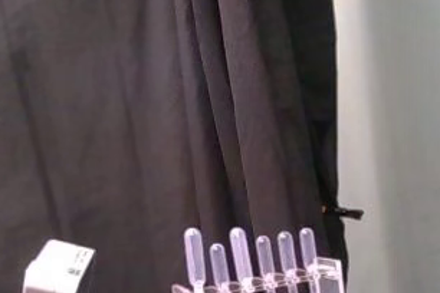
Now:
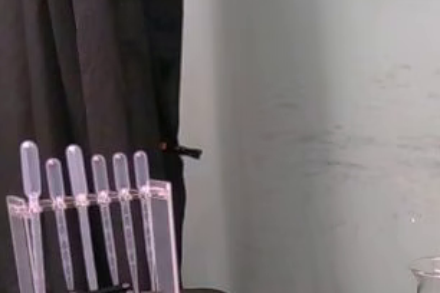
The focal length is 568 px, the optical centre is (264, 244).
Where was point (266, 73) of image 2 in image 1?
[430, 125]
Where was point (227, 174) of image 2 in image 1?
[391, 233]
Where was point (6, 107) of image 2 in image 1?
[171, 182]
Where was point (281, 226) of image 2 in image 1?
out of view
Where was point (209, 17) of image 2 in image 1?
[363, 73]
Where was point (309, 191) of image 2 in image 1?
out of view
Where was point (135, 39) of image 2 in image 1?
[292, 105]
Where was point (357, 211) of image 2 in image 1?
out of view
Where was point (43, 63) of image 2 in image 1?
[204, 139]
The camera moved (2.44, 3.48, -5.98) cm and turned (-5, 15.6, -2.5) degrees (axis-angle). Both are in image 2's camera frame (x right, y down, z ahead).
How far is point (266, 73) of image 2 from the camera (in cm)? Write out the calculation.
Match in image 1: (430, 125)
Lens distortion: small
Without the rotation = (430, 125) rotated by (5, -15.6, 2.5) degrees = (279, 82)
Parallax in x = 279 - 266 = 13 px
Pixels from centre = 279 - 264 = 15 px
Depth = (focal length × move right - pixels from centre × move ahead) / parallax = (568 × 2.44 - 15 × (-5.98)) / 13 = (1385.92 - (-89.7)) / 13 = 1475.62 / 13 = 113.5 cm
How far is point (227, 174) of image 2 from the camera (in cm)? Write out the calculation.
Match in image 1: (391, 233)
Lens distortion: small
Without the rotation = (391, 233) rotated by (5, -15.6, 2.5) degrees = (236, 186)
Parallax in y = 186 - 174 = 12 px
Pixels from centre = 186 - 244 = -58 px
Depth = (focal length × move down - pixels from centre × move ahead) / parallax = (568 × 3.48 - (-58) × (-5.98)) / 12 = (1976.64 - 346.84) / 12 = 1629.8 / 12 = 135.8 cm
